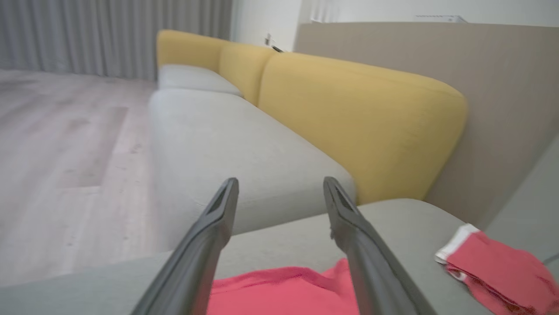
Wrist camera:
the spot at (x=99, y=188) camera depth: 35 in
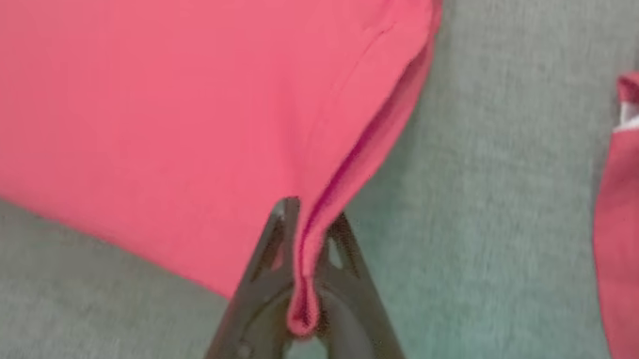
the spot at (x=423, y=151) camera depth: 7 in
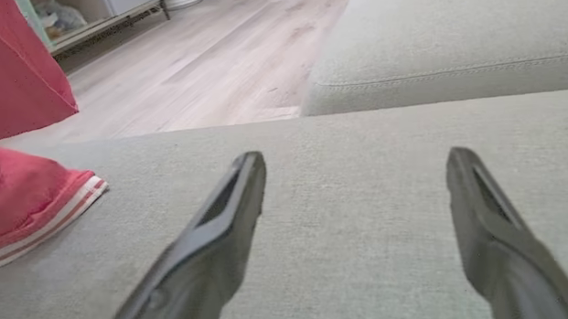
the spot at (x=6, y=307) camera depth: 11 in
